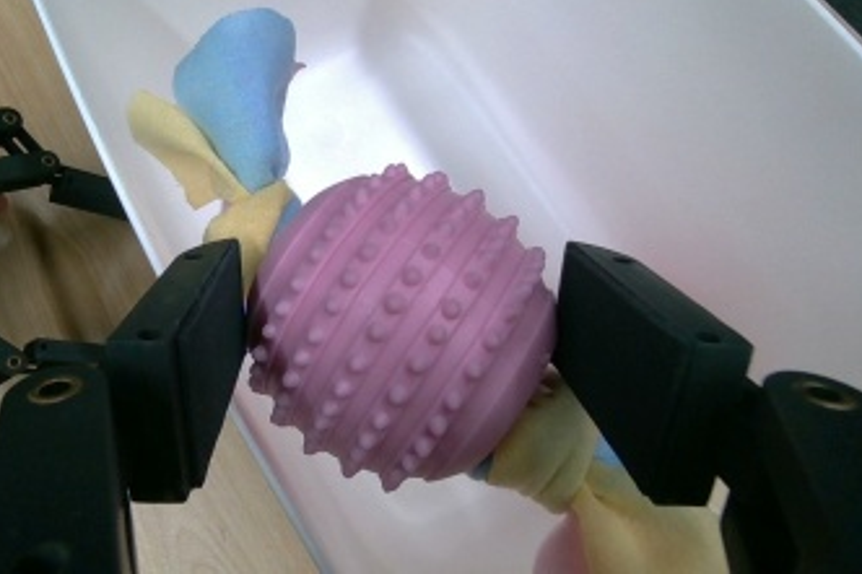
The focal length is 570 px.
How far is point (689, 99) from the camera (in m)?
0.193
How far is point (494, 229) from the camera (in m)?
0.096
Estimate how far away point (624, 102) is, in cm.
21.9
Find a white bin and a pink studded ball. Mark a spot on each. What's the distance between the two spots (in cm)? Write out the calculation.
White bin: pixel (637, 87), depth ≈ 21.1 cm
Pink studded ball: pixel (403, 302), depth ≈ 8.6 cm
Gap in the image plane ≈ 12.2 cm
Depth gap = 21.1 − 8.6 = 12.5 cm
Distance = √(gap in the image plane² + depth gap²) = √(12.2² + 12.5²) = 17.5 cm
